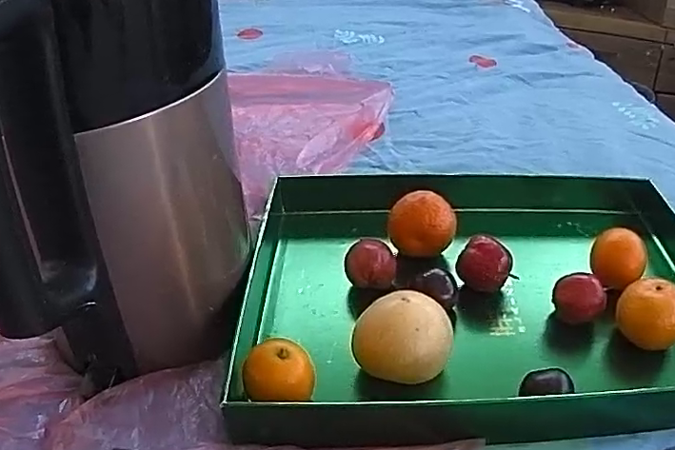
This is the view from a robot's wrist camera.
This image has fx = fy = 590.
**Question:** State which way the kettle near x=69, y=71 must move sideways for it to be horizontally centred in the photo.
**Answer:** right

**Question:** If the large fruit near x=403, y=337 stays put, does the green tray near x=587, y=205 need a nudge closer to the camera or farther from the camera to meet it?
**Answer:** closer

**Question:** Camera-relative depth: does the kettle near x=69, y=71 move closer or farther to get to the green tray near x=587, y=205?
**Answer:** farther

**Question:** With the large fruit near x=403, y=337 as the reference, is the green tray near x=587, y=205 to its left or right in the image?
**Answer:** right

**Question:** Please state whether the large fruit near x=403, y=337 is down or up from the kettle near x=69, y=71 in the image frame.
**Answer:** down

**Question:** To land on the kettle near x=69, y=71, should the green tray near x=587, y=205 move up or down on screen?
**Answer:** up

